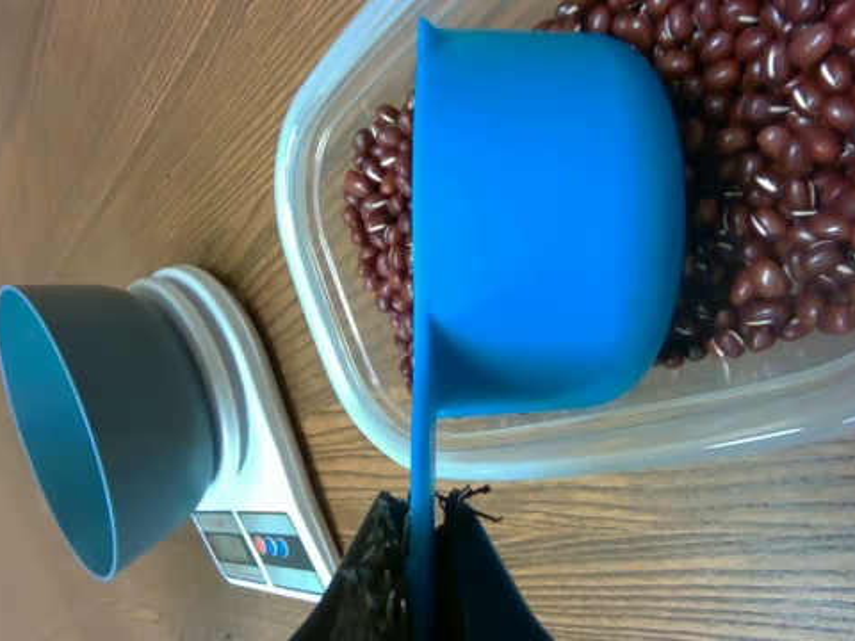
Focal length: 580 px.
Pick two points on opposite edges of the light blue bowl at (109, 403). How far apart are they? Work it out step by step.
True size ≈ 13.6 cm
Opposite edges: (66, 287), (158, 540)
Size in the image = √((158 − 66)² + (540 − 287)²) = 269 px
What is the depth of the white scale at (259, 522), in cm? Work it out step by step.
True size ≈ 21.5 cm
Opposite edges: (169, 268), (286, 595)
Size in the image = √((286 − 169)² + (595 − 268)²) = 347 px
Distance = focal length × true size / size in the image = 580 × 21.5 / 347 = 35.9 cm
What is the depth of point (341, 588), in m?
0.06
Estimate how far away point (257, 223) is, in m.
0.32
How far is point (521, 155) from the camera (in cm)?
9.7
